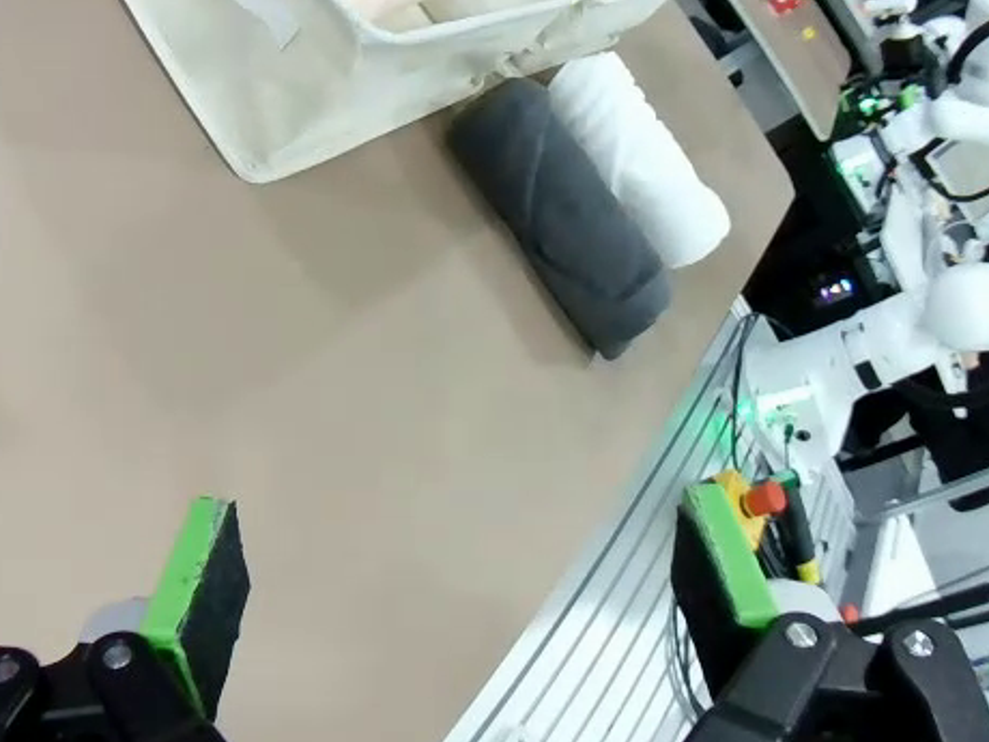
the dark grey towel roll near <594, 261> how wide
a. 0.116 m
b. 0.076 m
b
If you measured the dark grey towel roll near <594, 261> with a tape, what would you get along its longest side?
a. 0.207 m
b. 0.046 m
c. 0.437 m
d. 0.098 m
a
